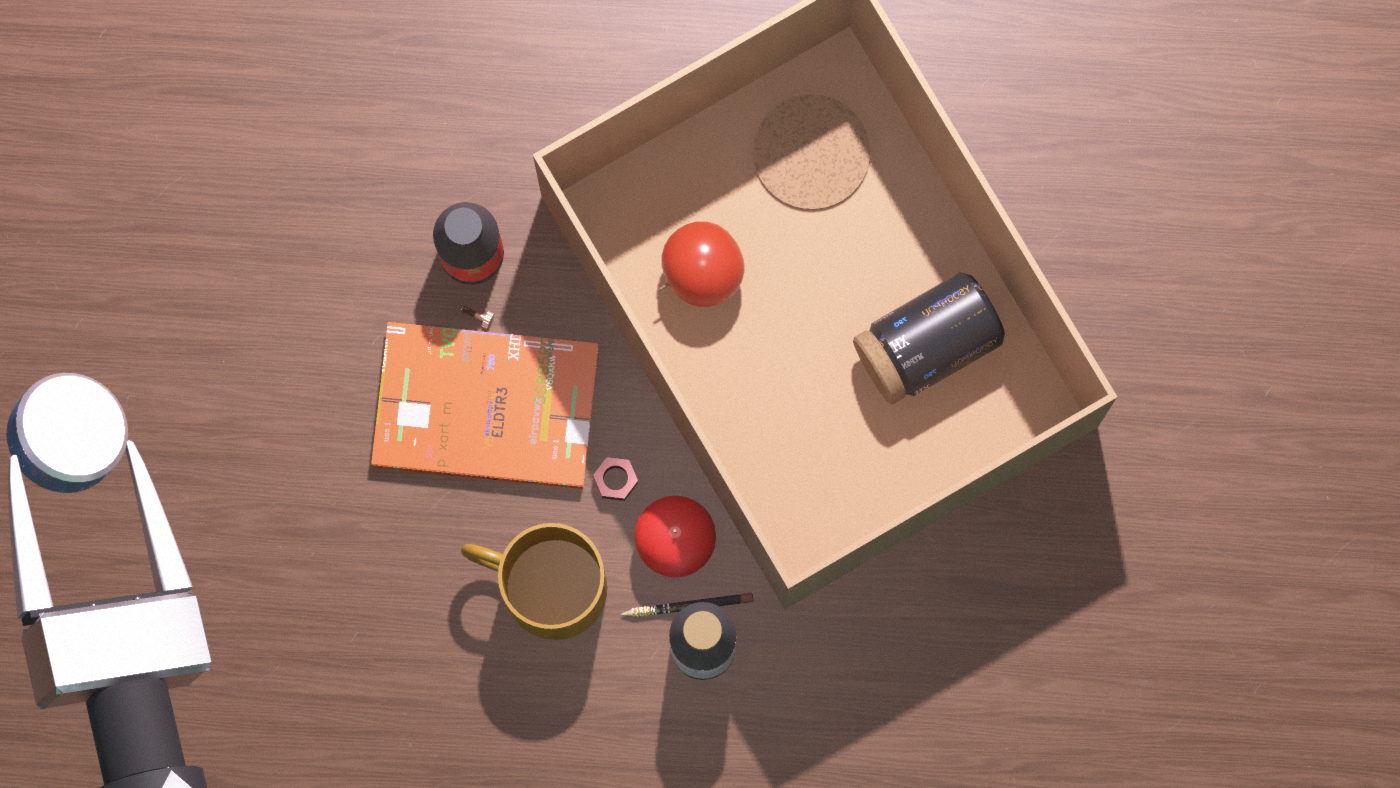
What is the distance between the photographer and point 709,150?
3.504m

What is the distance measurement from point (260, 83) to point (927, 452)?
63.7 cm

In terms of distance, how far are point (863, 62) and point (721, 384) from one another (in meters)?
0.297

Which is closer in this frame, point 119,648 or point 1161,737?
point 119,648

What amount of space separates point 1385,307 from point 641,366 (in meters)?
0.619

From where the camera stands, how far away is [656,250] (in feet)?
11.456

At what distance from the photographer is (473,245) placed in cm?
339.0

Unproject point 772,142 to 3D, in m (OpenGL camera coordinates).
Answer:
(0.060, 0.209, -3.501)

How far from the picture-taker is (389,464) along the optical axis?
3.452 metres

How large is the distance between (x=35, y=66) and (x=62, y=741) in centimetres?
56.5

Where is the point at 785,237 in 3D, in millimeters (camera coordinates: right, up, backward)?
(71, 130, -3493)

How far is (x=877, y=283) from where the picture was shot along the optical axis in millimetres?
3487

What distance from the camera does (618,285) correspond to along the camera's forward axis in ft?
11.442

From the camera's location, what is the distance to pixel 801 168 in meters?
3.498

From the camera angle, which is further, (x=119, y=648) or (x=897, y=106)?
(x=897, y=106)

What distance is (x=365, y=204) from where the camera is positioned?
3.501 m
